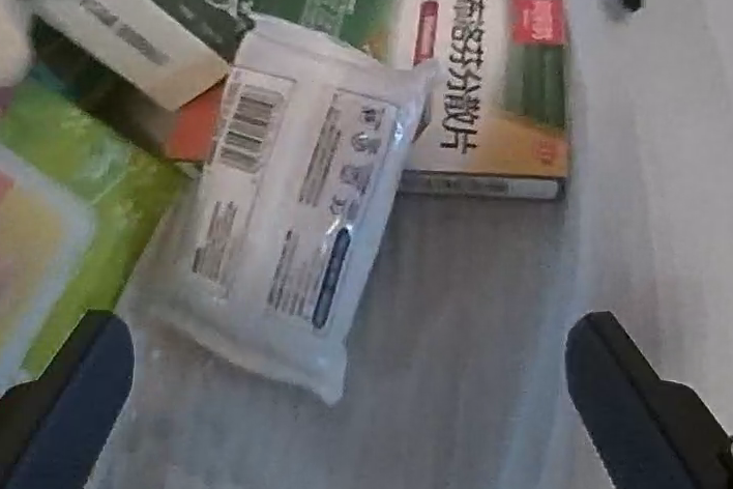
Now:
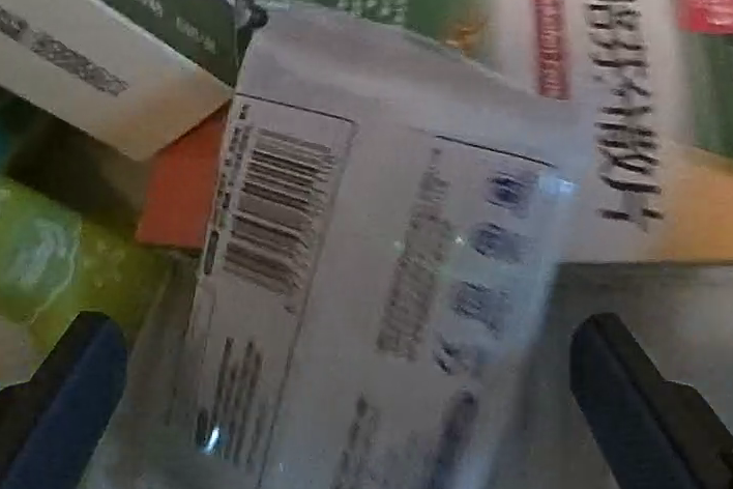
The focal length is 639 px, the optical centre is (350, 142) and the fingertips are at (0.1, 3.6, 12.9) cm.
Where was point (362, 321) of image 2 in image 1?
[292, 188]
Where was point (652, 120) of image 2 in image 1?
[480, 93]
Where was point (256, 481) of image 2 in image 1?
[226, 288]
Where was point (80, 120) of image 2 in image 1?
[138, 81]
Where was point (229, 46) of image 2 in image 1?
[230, 40]
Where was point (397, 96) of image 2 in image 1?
[321, 69]
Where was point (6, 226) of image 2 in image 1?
[85, 140]
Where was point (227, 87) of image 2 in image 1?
[227, 64]
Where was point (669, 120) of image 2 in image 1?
[490, 94]
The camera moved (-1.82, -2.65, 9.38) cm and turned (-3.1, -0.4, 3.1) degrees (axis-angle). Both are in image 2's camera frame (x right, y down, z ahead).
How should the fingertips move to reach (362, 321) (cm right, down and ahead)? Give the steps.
Match in image 1: (292, 188)
Lens distortion: small
With the camera's turn undone = (292, 188) rotated by (3.1, 0.4, -3.1) degrees = (298, 156)
Shift in y = 156 − 321 = -165 px
Pixels from centre = 156 − 142 = 14 px
Depth = (focal length × move down − pixels from centre × move ahead) ÷ shift = (639 × (-2.65) − 14 × 9.38) ÷ (-165) = (-1693.35 − 131.32) ÷ (-165) = -1824.67 ÷ (-165) = 11.1 cm
Right of the camera = (x − centre x) × depth ÷ focal length = (362 − 350) × 11.1 ÷ 639 = 0.2 cm
Down from the camera = (y − centre y) × depth ÷ focal length = (321 − 142) × 11.1 ÷ 639 = 3.1 cm
Offset = (right, down, depth) − fingertips = (0.2, 3.1, 11.1) − (0.1, 3.6, 12.9) = (0.1, -0.5, -1.8) cm
If I closed now, would that point be between the fingertips? yes
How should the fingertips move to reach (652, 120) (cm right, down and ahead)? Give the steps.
Match in image 1: (480, 93)
Lens distortion: too large to triangulate
Depth ≈ 12.6 cm
Right of the camera ≈ 6.5 cm
Down from the camera ≈ -0.5 cm
Offset = (right, down, depth) − fingertips = (6.5, -0.5, 12.6) − (0.1, 3.6, 12.9) = (6.4, -4.1, -0.3) cm
If I closed now, would that point be between the fingertips? no
